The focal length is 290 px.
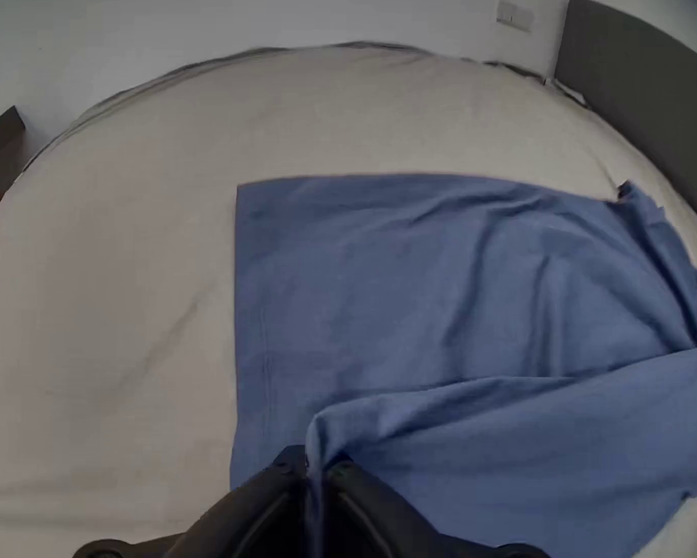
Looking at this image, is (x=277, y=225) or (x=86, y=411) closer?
(x=86, y=411)

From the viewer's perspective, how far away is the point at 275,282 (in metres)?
0.185

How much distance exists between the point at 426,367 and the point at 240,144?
0.323 metres

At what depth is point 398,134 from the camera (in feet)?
1.104

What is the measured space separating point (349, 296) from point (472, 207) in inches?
5.82

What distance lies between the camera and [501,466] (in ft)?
0.447

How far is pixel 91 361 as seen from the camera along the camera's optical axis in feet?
0.475

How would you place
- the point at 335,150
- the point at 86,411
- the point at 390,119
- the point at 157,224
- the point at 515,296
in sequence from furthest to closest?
the point at 390,119 → the point at 335,150 → the point at 157,224 → the point at 515,296 → the point at 86,411

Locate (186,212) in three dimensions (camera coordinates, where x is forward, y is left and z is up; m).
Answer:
(0.239, 0.147, 0.067)

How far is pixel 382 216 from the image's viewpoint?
8.95 inches

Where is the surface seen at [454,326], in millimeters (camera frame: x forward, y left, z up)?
(171, -66, -28)

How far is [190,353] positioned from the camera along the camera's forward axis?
155 mm

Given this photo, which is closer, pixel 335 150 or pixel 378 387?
pixel 378 387

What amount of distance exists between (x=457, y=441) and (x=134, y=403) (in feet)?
0.641

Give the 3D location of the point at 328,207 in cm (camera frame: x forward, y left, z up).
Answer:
(22.9, 1.5, 5.8)

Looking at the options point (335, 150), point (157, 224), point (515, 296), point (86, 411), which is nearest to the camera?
point (86, 411)

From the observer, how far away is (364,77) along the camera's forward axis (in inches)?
20.45

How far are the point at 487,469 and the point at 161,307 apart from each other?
0.791 feet

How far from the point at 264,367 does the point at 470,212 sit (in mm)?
207

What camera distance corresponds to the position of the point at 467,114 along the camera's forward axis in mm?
415

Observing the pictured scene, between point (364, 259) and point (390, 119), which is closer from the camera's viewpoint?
point (364, 259)

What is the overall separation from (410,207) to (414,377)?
140 millimetres

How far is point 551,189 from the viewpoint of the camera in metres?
0.287
